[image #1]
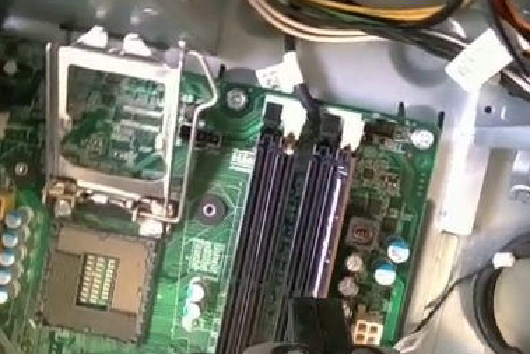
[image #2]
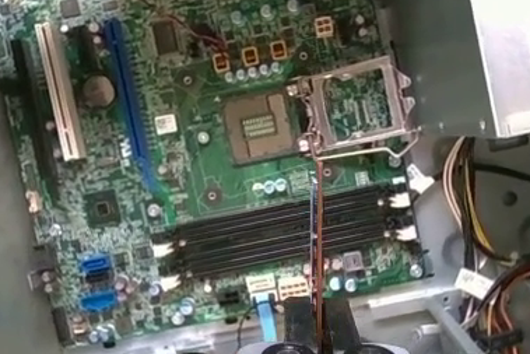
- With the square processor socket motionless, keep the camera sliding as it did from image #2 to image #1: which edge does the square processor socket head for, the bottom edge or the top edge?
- The bottom edge.
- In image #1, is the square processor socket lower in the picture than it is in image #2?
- Yes.
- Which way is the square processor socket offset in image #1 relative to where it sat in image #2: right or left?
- Left.
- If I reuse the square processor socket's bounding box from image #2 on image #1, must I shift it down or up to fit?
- Down.
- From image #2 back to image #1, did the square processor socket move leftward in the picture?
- Yes.
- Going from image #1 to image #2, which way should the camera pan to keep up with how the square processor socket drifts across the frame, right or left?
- Right.
